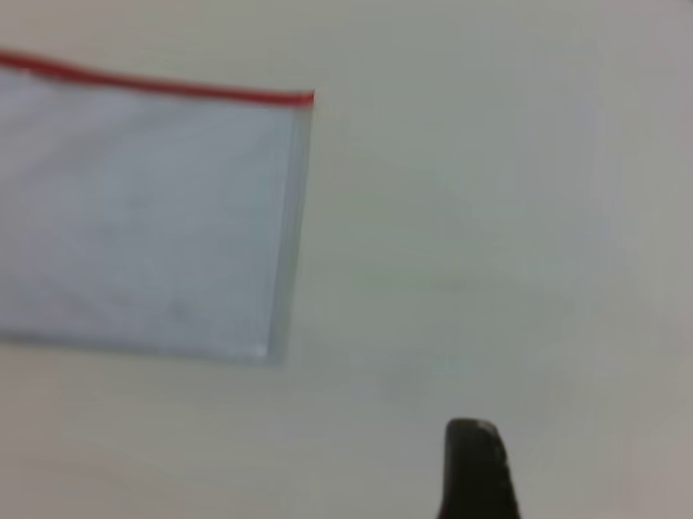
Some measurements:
Need depth of the point at (432, 229) from the camera. Answer in cm. Tell me briefly. It's about 57.8 centimeters away.
Find which of the point at (360, 72) and the point at (262, 256) lies farther from the camera. Tell me briefly. The more distant is the point at (360, 72).
The point at (511, 272) is how far from the camera in cm? Tell me briefly. Depth: 56.2 centimeters.
Estimate the camera's range to the point at (23, 89). Answer in cm. Tell me briefly. The camera is 61.6 centimeters from the point at (23, 89).
